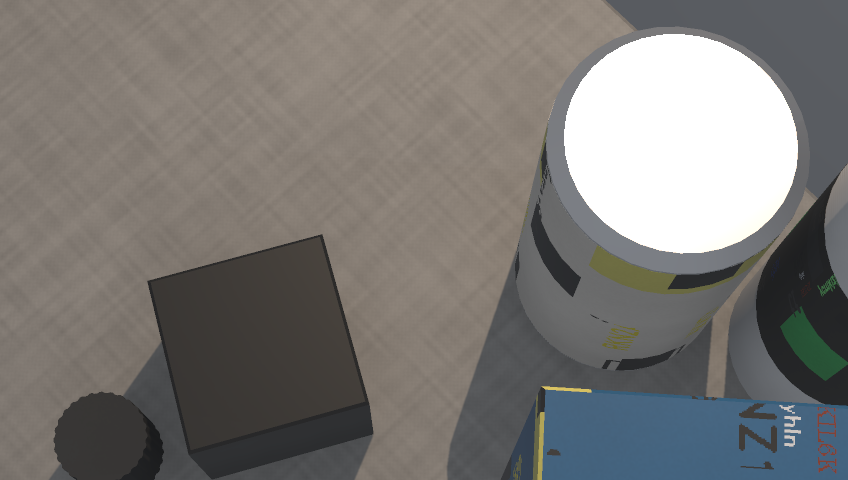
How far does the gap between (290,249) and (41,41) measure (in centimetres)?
13.8

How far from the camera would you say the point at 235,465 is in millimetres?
447

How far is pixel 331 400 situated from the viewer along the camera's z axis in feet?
1.360

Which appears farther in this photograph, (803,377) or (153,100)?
(153,100)

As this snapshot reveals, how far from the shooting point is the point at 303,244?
42.8cm

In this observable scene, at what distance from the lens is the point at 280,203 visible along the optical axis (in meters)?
0.487

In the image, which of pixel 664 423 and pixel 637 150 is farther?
pixel 637 150

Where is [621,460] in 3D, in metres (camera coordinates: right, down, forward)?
(0.039, 0.044, 0.291)

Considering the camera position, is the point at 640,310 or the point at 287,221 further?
the point at 287,221

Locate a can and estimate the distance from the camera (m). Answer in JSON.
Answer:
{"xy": [656, 194], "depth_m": 0.360}

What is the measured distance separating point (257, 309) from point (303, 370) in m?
0.022

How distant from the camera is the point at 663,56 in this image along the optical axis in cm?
37.1

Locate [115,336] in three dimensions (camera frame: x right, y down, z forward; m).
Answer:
(-0.099, 0.031, 0.473)

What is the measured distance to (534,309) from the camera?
17.98 inches

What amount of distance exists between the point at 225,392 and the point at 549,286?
0.097 meters

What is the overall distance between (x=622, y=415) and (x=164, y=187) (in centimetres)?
23.7

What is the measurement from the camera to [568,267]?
1.289ft

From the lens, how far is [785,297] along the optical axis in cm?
40.3
